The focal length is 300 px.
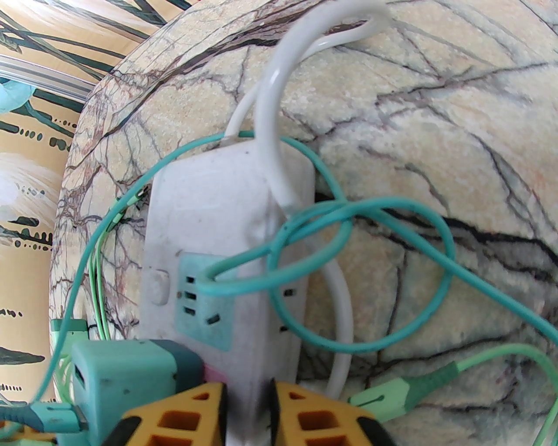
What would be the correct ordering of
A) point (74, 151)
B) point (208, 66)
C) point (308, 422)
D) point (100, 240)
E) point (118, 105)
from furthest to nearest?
1. point (74, 151)
2. point (118, 105)
3. point (100, 240)
4. point (208, 66)
5. point (308, 422)

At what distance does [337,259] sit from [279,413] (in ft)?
0.20

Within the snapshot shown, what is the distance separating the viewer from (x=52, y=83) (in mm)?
428

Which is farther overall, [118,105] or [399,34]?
[118,105]

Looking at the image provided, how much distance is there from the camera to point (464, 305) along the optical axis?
72 millimetres

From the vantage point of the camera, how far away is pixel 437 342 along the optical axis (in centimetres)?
7.6

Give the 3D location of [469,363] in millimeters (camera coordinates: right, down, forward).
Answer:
(72, 45, 66)

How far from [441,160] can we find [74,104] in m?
0.65

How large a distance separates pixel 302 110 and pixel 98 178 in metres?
0.26

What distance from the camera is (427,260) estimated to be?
0.276 feet

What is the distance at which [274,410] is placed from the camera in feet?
0.25

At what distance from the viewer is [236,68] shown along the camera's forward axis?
164mm

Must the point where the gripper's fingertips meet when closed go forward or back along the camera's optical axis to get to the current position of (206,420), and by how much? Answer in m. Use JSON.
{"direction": "back", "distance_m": 0.029}

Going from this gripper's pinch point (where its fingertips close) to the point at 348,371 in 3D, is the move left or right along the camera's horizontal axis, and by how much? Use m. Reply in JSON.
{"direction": "right", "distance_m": 0.034}

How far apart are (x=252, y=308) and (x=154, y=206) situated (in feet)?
0.24

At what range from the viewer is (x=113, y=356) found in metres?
0.08

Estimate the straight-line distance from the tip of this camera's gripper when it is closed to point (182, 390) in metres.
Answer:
0.03

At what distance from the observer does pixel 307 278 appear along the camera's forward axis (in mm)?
109

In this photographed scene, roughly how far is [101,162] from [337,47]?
27.5 cm

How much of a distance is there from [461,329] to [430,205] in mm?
44

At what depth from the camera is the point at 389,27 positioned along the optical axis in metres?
0.10

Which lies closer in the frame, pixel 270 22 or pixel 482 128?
pixel 482 128

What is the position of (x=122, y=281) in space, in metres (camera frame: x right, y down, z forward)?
(-0.103, 0.044, 0.214)

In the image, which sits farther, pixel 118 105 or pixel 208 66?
pixel 118 105

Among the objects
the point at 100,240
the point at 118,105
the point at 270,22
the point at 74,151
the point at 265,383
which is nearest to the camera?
the point at 265,383

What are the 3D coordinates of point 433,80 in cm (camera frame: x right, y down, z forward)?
(7.2, -5.8, 8.6)

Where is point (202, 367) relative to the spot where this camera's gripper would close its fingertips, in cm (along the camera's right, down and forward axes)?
(-2.1, 0.4, 0.9)
